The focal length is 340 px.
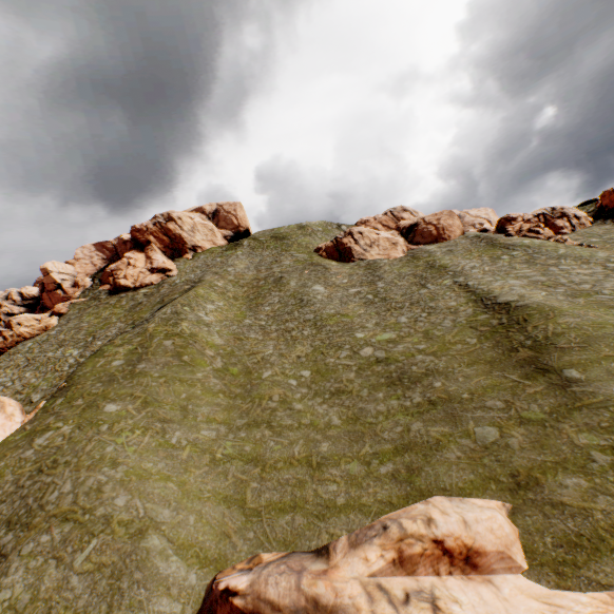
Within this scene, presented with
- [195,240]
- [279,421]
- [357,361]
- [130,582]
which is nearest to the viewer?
[130,582]

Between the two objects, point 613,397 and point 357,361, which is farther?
point 357,361

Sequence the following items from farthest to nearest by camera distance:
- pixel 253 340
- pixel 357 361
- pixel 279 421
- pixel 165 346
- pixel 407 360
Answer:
1. pixel 253 340
2. pixel 165 346
3. pixel 357 361
4. pixel 407 360
5. pixel 279 421

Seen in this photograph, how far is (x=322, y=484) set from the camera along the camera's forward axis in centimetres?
1767

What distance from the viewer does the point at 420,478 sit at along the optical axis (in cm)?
1639

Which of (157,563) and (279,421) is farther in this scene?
(279,421)

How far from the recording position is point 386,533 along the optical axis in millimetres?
11912

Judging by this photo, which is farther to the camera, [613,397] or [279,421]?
[279,421]

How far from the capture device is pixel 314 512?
16146mm

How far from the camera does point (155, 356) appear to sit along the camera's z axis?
103 feet

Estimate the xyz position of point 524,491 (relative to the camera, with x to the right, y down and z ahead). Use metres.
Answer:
(9.19, 7.77, 13.95)

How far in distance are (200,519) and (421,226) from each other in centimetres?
5439

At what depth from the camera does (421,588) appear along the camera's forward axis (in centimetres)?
1060

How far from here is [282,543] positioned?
14.9m

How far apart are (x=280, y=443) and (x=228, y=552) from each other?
283 inches

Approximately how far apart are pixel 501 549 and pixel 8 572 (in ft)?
62.5

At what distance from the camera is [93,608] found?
40.9 ft

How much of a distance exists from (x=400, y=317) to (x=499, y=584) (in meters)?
24.9

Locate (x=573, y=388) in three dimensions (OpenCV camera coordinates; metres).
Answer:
(14.46, 4.45, 17.95)

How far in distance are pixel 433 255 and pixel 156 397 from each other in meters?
39.5

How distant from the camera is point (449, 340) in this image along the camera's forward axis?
89.3 feet

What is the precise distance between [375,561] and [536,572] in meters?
5.55

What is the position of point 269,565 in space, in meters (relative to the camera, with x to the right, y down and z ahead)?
(-1.26, 8.77, 11.37)
